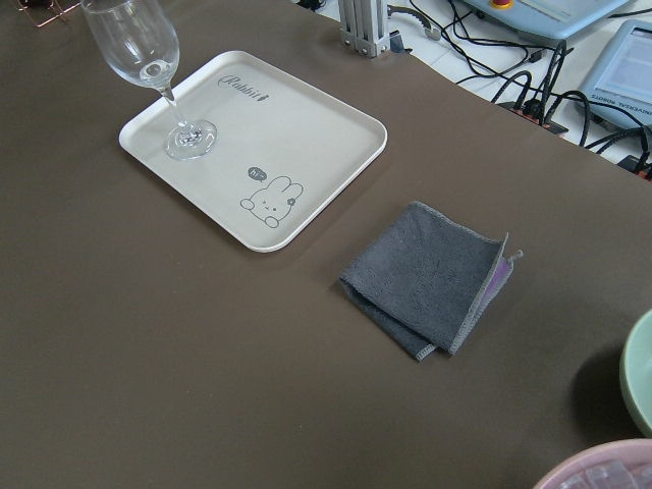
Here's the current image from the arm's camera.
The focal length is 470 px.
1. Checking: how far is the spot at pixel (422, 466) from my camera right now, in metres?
0.373 m
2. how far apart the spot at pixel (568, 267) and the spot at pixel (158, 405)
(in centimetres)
40.3 cm
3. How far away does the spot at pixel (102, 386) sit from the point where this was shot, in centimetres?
44.8 cm
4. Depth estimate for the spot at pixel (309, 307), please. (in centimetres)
46.1 cm
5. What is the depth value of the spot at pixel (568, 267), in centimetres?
44.4 cm
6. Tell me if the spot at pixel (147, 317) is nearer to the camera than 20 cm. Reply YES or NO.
NO
